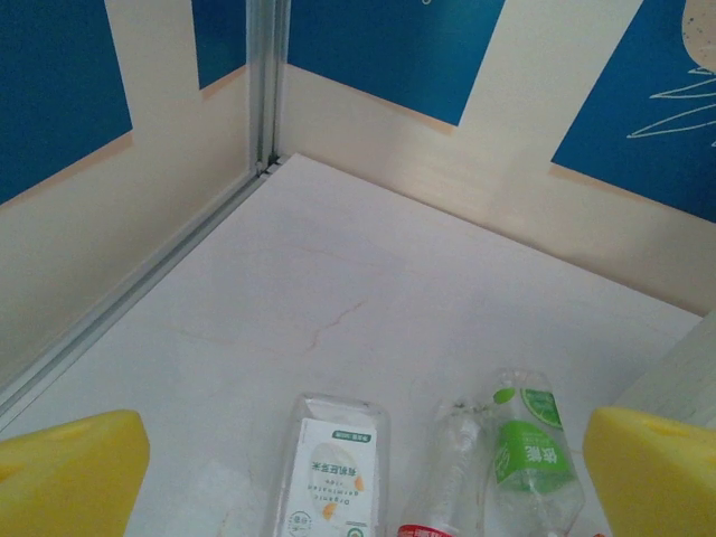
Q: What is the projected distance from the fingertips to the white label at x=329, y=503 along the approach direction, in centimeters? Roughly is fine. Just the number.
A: 14
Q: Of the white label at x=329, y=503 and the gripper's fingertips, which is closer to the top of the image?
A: the gripper's fingertips
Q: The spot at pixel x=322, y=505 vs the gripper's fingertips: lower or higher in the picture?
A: lower
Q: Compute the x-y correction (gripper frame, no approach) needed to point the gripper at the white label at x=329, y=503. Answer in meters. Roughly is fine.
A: left 0.02, down 0.21
